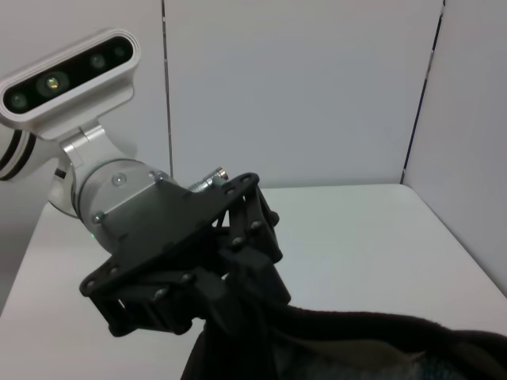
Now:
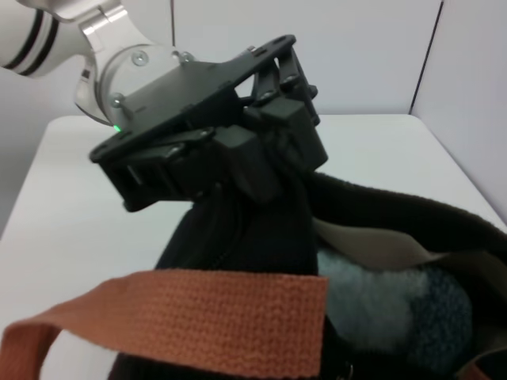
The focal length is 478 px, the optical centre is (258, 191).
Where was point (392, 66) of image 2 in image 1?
[380, 138]
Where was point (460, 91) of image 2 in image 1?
[448, 162]
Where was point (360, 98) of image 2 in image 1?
[351, 170]
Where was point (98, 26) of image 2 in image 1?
[78, 144]
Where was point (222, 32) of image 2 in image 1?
[212, 115]
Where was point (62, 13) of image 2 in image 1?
[44, 134]
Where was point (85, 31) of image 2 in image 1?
[66, 149]
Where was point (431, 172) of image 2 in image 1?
[426, 245]
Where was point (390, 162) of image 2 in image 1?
[384, 236]
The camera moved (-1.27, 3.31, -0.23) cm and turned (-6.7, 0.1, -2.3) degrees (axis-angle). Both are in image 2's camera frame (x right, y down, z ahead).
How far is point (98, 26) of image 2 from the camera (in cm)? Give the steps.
Same point in image 1: (78, 144)
Lens distortion: small
Corrected for the turn = (78, 144) rotated by (6.7, -0.1, 2.3) degrees = (77, 79)
Shift in y = 79 - 26 = 53 px
Pixels from centre = 79 - 191 = -112 px
Depth = (focal length * move down - pixels from centre * move ahead) / shift = (478 * 3.31 - (-112) * (-0.23)) / 53 = (1582.18 - 25.76) / 53 = 1556.42 / 53 = 29.4 cm
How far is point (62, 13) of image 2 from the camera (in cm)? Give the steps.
Same point in image 1: (44, 134)
Lens distortion: small
Corrected for the turn = (44, 134) rotated by (6.7, -0.1, 2.3) degrees = (42, 67)
Shift in y = 67 - 13 = 54 px
Pixels from centre = 67 - 191 = -124 px
Depth = (focal length * move down - pixels from centre * move ahead) / shift = (478 * 3.31 - (-124) * (-0.23)) / 54 = (1582.18 - 28.52) / 54 = 1553.66 / 54 = 28.8 cm
